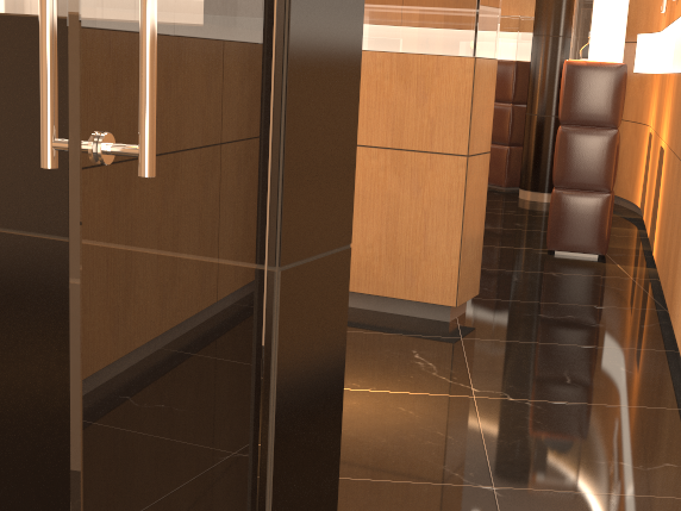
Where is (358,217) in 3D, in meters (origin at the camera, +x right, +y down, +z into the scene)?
(0.11, -0.21, 5.95)

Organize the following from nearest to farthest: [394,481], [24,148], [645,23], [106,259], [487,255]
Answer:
1. [106,259]
2. [24,148]
3. [394,481]
4. [487,255]
5. [645,23]

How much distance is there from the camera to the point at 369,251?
595 cm

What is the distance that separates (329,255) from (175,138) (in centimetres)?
86

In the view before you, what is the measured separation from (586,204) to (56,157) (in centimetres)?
690

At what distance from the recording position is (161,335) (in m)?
1.82

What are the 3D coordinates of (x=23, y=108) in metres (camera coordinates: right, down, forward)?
(-0.75, -0.35, 2.59)

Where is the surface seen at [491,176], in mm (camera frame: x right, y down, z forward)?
(1800, -936, 12556)

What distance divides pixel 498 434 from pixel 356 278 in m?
2.07

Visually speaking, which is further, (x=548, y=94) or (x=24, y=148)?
(x=548, y=94)

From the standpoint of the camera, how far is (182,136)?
6.01 ft

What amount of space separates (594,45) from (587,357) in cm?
343

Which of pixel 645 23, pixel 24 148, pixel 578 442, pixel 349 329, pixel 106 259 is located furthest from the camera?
pixel 645 23

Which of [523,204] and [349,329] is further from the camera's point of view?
[523,204]

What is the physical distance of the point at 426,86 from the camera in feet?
18.6

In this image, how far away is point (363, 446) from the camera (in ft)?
12.8

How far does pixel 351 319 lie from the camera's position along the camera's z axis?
5813 mm

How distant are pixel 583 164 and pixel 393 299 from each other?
2729 millimetres

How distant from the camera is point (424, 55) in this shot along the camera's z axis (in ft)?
18.5

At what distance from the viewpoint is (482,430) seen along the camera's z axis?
163 inches

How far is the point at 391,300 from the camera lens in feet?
19.7

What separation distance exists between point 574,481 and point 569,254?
476 centimetres
